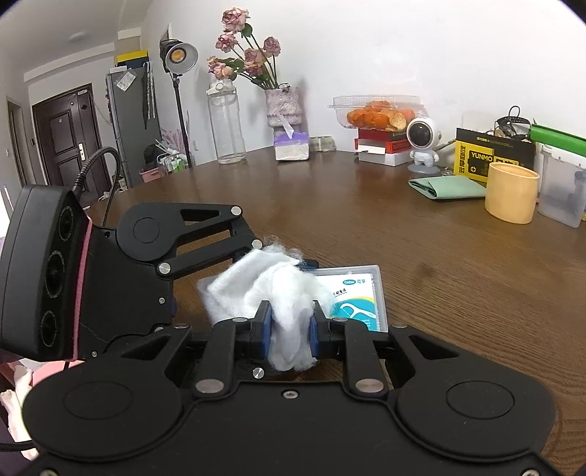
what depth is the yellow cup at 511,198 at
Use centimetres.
30.7

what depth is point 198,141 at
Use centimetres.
186.1

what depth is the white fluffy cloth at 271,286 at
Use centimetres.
14.0

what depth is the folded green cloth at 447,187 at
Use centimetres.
41.8

